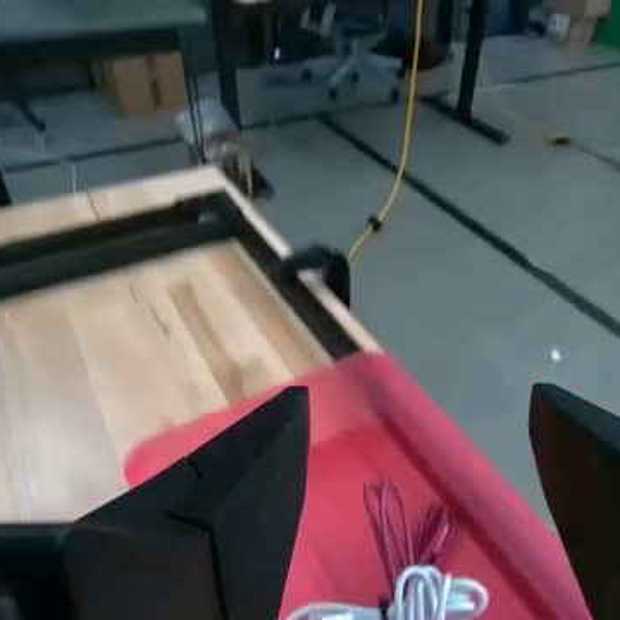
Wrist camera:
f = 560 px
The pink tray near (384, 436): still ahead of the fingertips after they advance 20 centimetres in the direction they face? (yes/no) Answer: Yes
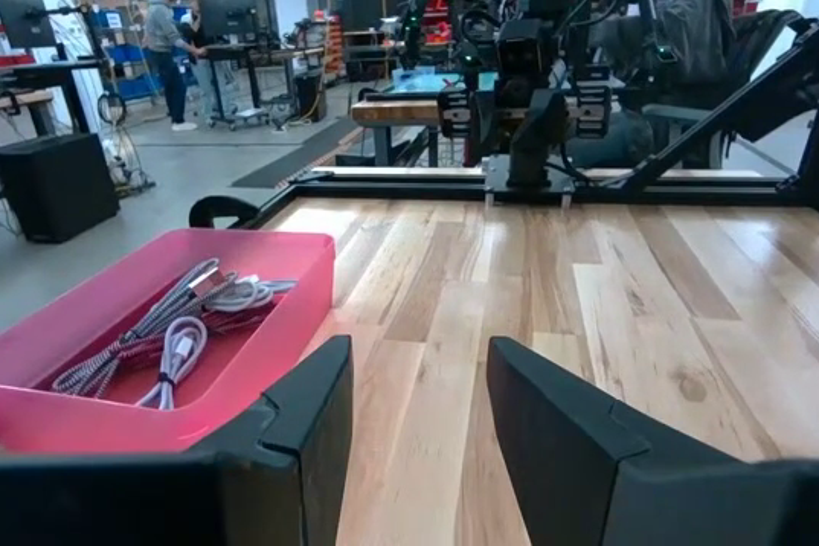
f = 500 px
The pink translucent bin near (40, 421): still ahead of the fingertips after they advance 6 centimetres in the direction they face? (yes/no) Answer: Yes
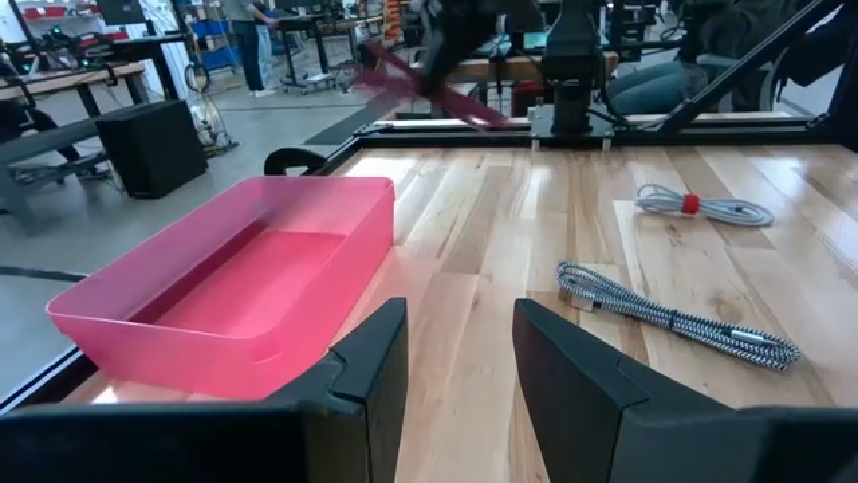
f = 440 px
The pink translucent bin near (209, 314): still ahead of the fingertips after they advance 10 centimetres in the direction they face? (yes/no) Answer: Yes
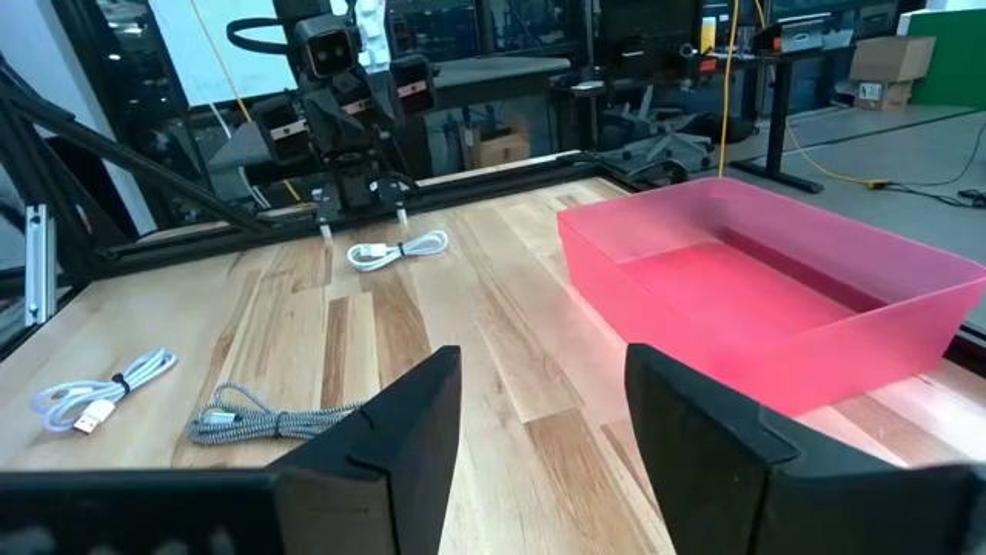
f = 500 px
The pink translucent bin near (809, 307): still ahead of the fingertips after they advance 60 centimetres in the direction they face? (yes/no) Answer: No
